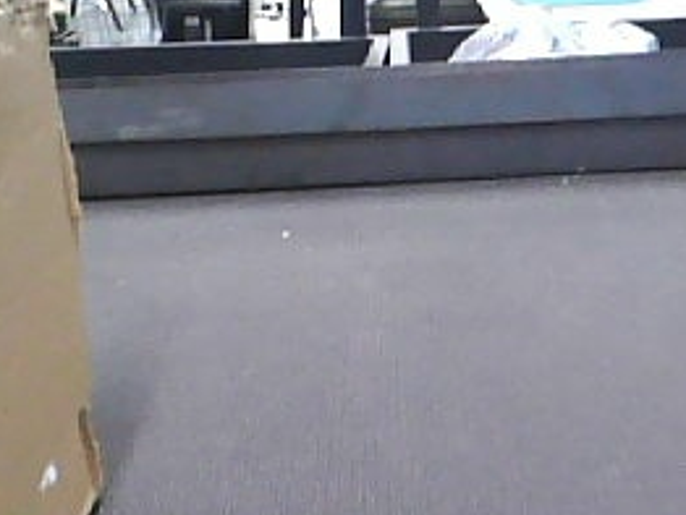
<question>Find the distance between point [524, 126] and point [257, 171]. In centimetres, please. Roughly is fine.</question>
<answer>20 cm</answer>
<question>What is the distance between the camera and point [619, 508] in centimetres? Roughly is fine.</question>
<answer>47 cm</answer>
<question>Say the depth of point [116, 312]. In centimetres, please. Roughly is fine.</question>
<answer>74 cm</answer>
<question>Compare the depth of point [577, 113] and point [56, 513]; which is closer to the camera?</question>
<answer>Point [56, 513]</answer>
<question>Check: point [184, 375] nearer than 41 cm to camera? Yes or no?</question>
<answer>No</answer>
